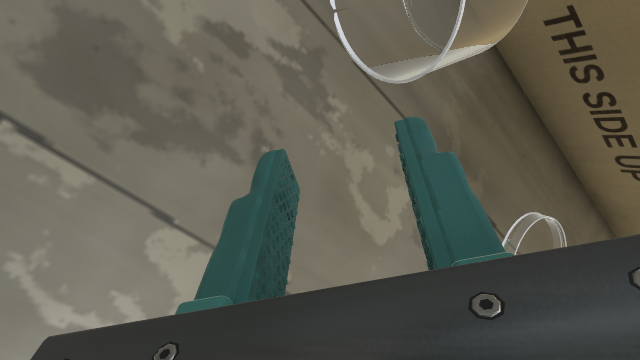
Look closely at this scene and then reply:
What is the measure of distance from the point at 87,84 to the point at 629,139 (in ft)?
1.380

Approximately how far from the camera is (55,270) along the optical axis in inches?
7.51

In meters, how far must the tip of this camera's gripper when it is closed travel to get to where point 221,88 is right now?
0.105

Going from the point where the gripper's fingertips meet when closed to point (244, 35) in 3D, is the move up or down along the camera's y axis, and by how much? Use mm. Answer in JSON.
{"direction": "up", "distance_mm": 73}

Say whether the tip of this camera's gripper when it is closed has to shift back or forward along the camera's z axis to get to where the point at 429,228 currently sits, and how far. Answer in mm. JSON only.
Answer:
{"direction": "back", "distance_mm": 60}

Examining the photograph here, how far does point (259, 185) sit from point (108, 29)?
12.5 cm

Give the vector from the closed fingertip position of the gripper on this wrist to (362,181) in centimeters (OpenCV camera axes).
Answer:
(2.1, 1.0, 13.5)

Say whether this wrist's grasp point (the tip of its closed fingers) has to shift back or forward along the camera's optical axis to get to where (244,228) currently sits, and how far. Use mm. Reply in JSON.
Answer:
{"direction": "back", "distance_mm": 40}

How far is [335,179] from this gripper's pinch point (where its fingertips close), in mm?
122

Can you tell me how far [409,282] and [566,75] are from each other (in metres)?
0.346

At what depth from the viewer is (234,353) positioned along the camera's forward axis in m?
0.062

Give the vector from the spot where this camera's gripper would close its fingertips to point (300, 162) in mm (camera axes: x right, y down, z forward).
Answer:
(-22, -3, 105)

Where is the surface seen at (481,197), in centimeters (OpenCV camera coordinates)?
(14.7, 1.6, 36.5)

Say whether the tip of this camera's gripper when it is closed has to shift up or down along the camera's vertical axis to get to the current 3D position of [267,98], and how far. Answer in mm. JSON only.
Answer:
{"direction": "up", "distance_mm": 40}

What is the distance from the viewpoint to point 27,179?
0.594 ft

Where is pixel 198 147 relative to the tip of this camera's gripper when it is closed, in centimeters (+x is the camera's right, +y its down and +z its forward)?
(-7.6, -0.9, 6.9)

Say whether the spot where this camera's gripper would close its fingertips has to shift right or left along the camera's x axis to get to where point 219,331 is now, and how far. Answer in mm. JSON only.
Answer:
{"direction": "left", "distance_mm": 26}

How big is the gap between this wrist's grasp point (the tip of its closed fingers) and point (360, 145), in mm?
132

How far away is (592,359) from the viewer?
0.046 meters

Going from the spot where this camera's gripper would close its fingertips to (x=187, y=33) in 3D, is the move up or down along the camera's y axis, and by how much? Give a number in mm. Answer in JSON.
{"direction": "up", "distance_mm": 68}
